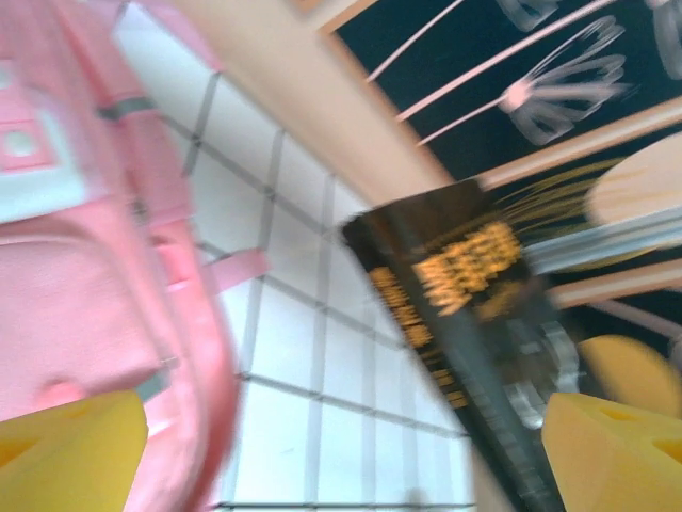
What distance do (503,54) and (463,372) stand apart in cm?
41.6

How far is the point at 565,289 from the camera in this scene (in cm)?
77.4

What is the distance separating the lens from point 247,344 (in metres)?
0.383

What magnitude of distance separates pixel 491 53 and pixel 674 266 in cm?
50.9

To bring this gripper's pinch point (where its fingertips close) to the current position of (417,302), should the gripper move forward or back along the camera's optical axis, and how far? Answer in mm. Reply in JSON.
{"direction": "forward", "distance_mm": 88}

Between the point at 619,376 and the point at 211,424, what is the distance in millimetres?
669

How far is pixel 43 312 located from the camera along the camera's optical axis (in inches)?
7.56

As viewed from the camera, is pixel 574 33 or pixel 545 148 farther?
pixel 545 148

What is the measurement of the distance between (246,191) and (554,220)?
0.555 meters

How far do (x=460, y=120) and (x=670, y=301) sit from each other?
1.546ft

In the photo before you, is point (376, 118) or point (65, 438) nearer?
point (65, 438)

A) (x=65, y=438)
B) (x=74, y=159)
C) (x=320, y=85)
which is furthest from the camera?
(x=320, y=85)

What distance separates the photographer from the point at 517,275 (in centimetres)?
25.6

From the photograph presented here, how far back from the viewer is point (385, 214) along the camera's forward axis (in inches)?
7.59

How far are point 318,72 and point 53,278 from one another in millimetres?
380

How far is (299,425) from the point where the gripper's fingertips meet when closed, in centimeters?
34.2

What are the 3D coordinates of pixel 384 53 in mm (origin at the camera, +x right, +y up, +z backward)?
(50, 227, -465)

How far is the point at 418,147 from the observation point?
58.8 cm

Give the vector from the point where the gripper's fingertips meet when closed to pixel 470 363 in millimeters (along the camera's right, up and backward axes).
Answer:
(56, -12, -90)

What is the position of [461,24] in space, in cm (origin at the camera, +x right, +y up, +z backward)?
(12.8, 24.3, -43.4)

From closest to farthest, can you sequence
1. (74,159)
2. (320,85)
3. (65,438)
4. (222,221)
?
(65,438) < (74,159) < (222,221) < (320,85)

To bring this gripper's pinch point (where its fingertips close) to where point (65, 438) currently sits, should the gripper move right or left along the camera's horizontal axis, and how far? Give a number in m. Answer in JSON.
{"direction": "left", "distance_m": 0.047}

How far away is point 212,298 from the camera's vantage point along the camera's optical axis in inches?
12.18

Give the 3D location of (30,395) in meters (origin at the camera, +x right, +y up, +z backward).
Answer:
(-0.134, -0.059, -0.181)

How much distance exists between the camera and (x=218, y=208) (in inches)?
15.70

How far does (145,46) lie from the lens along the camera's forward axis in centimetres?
38.0
